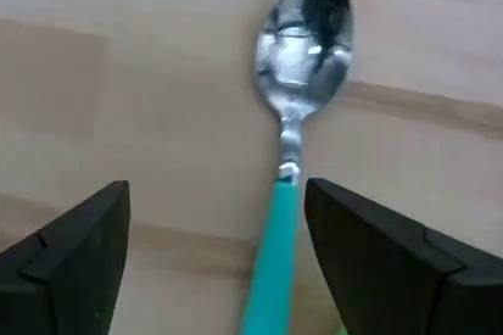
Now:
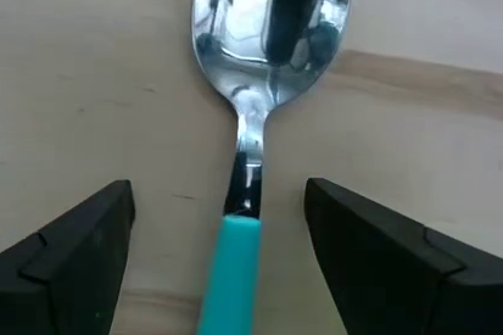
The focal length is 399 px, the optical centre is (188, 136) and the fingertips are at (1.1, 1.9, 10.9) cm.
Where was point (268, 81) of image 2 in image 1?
[302, 96]
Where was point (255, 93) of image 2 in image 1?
[293, 104]
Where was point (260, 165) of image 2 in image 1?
[296, 155]
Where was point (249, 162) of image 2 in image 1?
[288, 153]
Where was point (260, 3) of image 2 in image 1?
[298, 48]
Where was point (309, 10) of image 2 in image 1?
[329, 53]
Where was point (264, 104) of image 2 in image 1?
[300, 111]
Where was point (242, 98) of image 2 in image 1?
[285, 107]
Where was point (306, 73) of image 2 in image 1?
[327, 92]
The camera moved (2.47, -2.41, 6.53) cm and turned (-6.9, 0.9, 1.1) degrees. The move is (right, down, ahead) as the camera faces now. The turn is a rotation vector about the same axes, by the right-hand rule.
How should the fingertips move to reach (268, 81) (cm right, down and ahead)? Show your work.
Same point in image 1: (302, 96)
Lens distortion: small
Corrected for the turn = (302, 96) rotated by (6.9, -0.9, -1.1) degrees = (296, 45)
Shift in y = 45 - 81 = -36 px
Pixels from centre = 45 - 136 = -91 px
Depth = (focal length * move down - pixels from centre * move ahead) / shift = (399 * (-2.41) - (-91) * 6.53) / (-36) = (-961.59 - (-594.23)) / (-36) = -367.36 / (-36) = 10.2 cm
Right of the camera = (x - centre x) * depth / focal length = (268 - 188) * 10.2 / 399 = 2.0 cm
Down from the camera = (y - centre y) * depth / focal length = (81 - 136) * 10.2 / 399 = -1.4 cm
From the fingertips = (right, down, depth) - fingertips = (2.0, -1.4, 10.2) - (1.1, 1.9, 10.9) = (0.9, -3.3, -0.7) cm
Between the fingers? no
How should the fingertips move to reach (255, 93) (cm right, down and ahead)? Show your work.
Same point in image 1: (293, 104)
Lens distortion: small
Corrected for the turn = (293, 104) rotated by (6.9, -0.9, -1.1) degrees = (287, 53)
Shift in y = 53 - 93 = -40 px
Pixels from centre = 53 - 136 = -83 px
Depth = (focal length * move down - pixels from centre * move ahead) / shift = (399 * (-2.41) - (-83) * 6.53) / (-40) = (-961.59 - (-541.99)) / (-40) = -419.6 / (-40) = 10.5 cm
Right of the camera = (x - centre x) * depth / focal length = (255 - 188) * 10.5 / 399 = 1.8 cm
Down from the camera = (y - centre y) * depth / focal length = (93 - 136) * 10.5 / 399 = -1.1 cm
From the fingertips = (right, down, depth) - fingertips = (1.8, -1.1, 10.5) - (1.1, 1.9, 10.9) = (0.7, -3.0, -0.4) cm
Between the fingers? no
